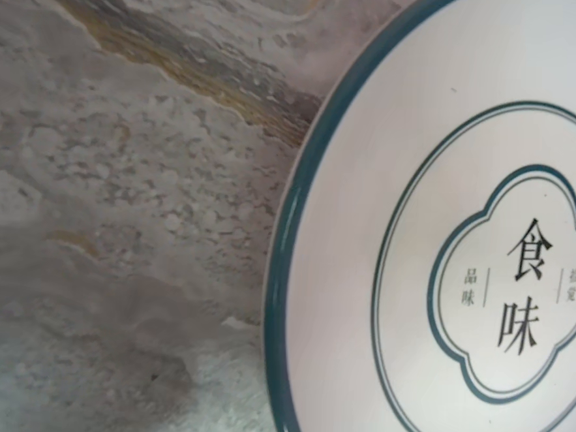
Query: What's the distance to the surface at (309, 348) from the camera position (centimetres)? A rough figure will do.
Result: 11cm
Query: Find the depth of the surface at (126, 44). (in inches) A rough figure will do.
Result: 4in
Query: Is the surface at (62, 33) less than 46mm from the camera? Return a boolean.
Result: false
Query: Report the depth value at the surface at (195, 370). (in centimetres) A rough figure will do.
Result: 12cm
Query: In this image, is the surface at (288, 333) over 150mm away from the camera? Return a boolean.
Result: false
